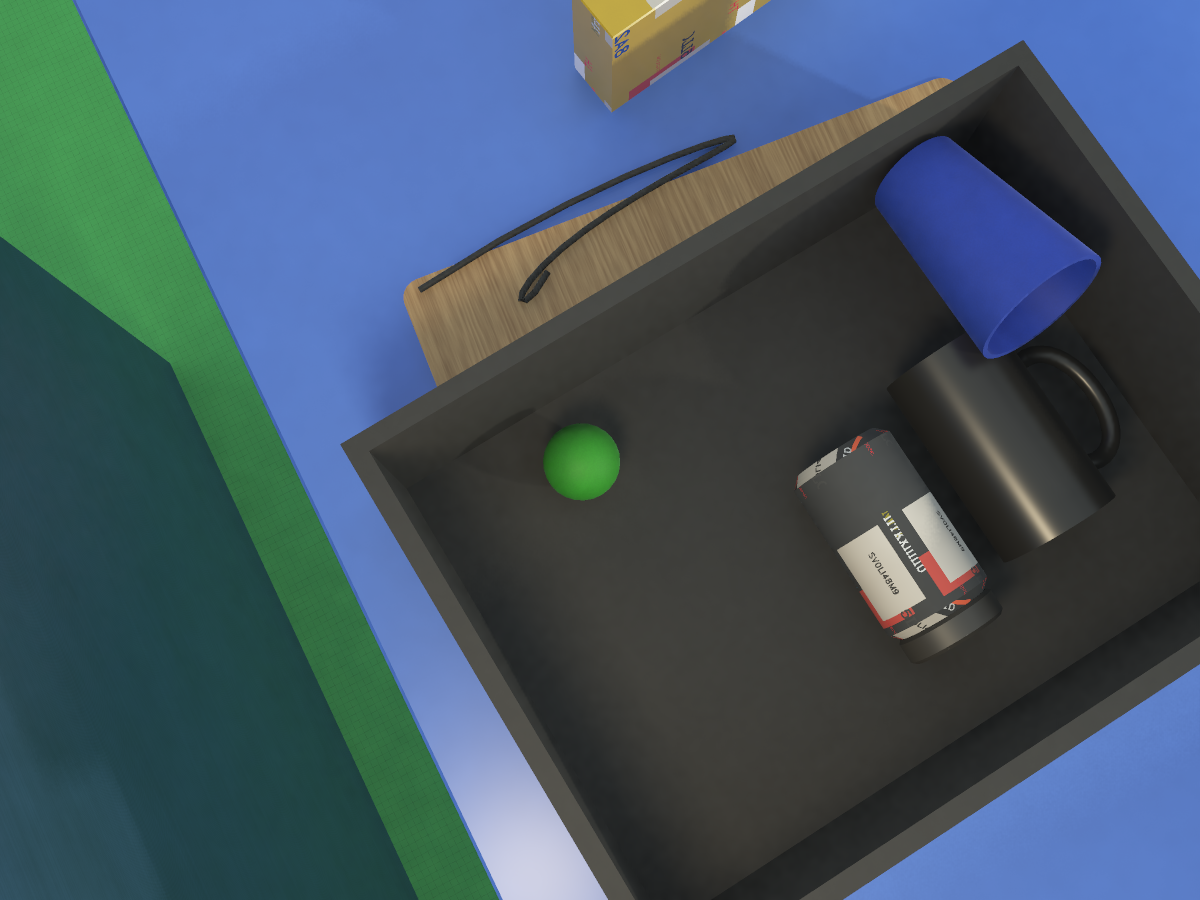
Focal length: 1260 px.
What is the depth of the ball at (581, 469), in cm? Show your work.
Real size: about 4.1 cm
Opposite edges: (581, 423), (581, 499)
Size in the image = 499 - 423 = 76 px
Distance from the camera = focal length * real size / size in the image = 1260 * 4.1 / 76 = 68.0 cm
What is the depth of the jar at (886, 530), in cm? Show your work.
Real size: about 11.7 cm
Opposite edges: (834, 451), (961, 642)
Size in the image = sqrt((961 - 834)^2 + (642 - 451)^2) = 229 px
Distance from the camera = focal length * real size / size in the image = 1260 * 11.7 / 229 = 64.4 cm
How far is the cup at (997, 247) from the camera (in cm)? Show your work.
Real size: about 11.8 cm
Opposite edges: (920, 144), (1053, 322)
Size in the image = sqrt((1053 - 920)^2 + (322 - 144)^2) = 222 px
Distance from the camera = focal length * real size / size in the image = 1260 * 11.8 / 222 = 67.0 cm
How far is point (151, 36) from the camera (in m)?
0.776
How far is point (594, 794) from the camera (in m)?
0.688
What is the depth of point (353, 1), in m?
0.780
